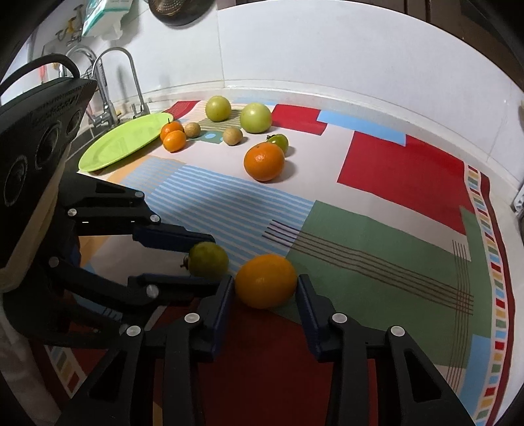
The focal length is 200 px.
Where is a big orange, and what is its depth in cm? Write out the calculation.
Location: (264, 161)
Opposite edges: (246, 172), (283, 152)
Size in the image = √((283 − 246)² + (172 − 152)²) = 42 px
Real size ≈ 4.1 cm
Depth = focal length × real size ÷ size in the image = 200 × 4.1 ÷ 42 = 19.5 cm
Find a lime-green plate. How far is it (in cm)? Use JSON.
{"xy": [121, 141], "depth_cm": 32.2}
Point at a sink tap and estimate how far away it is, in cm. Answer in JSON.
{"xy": [111, 112], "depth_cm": 48.2}
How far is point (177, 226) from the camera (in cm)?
13.2
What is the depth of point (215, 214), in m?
0.178
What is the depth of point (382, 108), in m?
0.262
